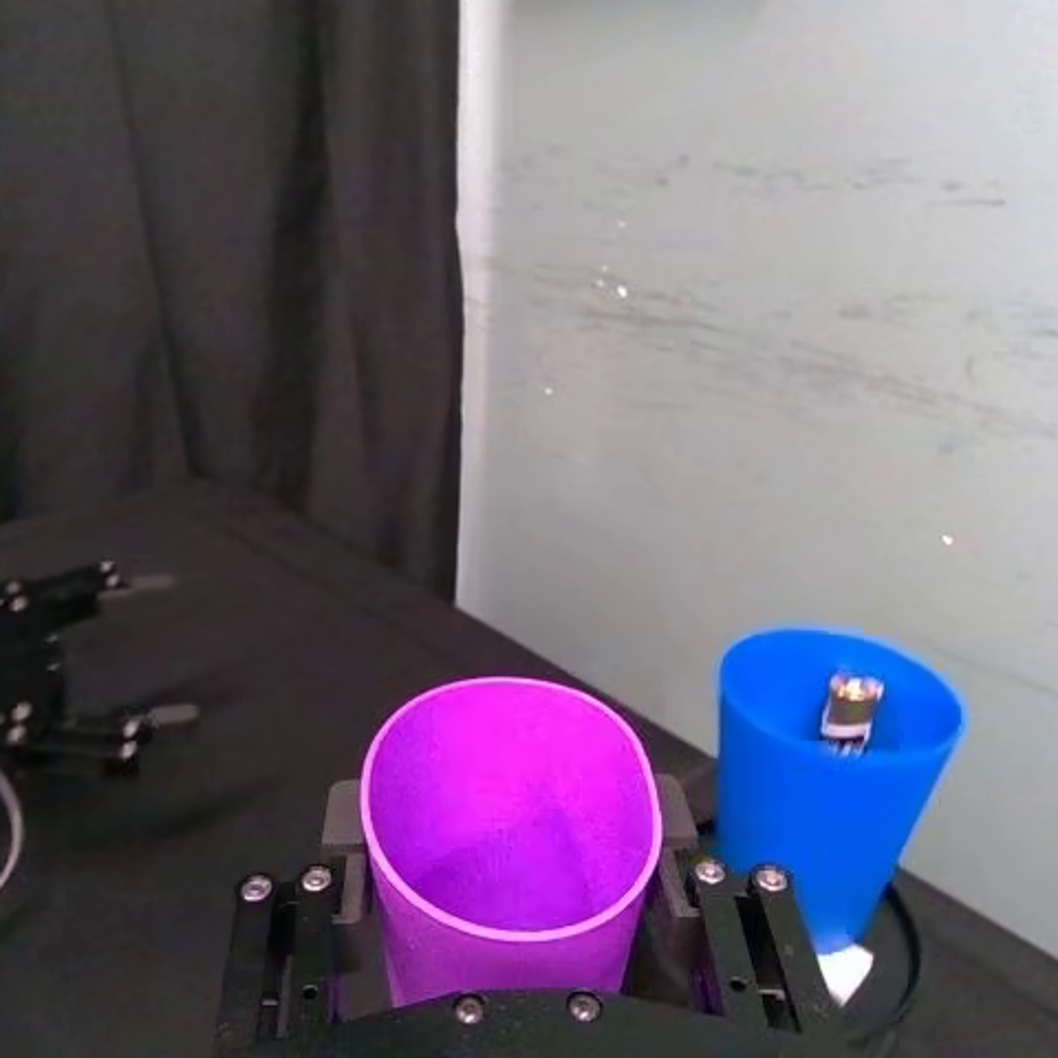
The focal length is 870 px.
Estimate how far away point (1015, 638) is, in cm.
62.5
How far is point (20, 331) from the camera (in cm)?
74.0
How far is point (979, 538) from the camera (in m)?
0.624
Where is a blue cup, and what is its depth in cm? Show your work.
Position in the image: (829, 816)
Opposite edges: (719, 733), (913, 827)
Size in the image = sqrt((913 - 719)^2 + (827 - 733)^2) = 216 px
True size: about 5.4 cm
Depth = focal length * true size / size in the image = 870 * 5.4 / 216 = 21.8 cm
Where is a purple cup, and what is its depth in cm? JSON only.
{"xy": [512, 814], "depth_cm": 17.3}
